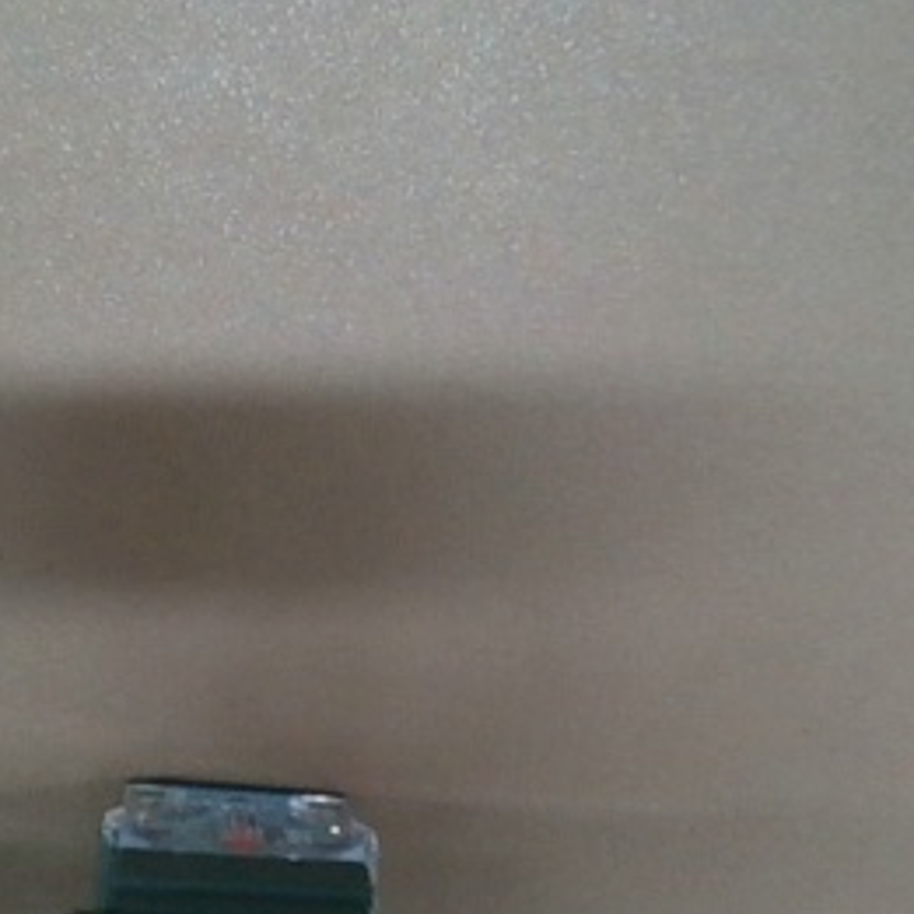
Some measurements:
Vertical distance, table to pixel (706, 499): 0.0 inches
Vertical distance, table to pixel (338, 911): 1.6 inches
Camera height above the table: 7.5 inches
